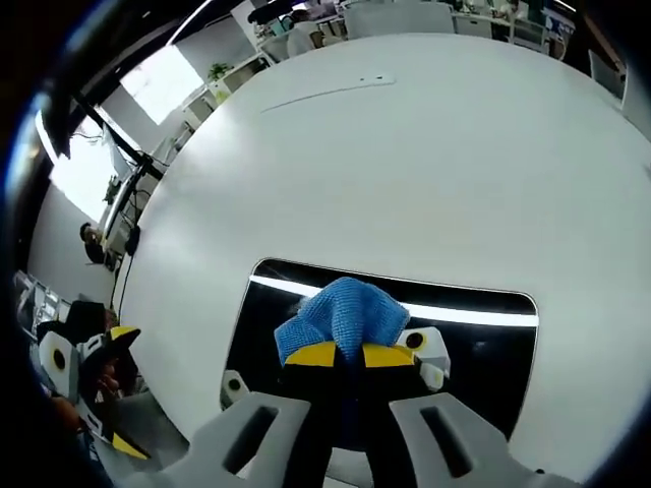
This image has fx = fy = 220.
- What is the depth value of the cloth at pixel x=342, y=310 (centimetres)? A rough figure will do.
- 10 centimetres
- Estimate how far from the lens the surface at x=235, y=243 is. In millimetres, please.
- 218 millimetres
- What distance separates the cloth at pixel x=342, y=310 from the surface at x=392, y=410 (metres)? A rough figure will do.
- 0.06 metres
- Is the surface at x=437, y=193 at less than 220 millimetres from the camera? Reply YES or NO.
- YES
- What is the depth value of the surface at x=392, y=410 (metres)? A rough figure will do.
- 0.05 metres
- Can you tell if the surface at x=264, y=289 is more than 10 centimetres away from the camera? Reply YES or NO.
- YES
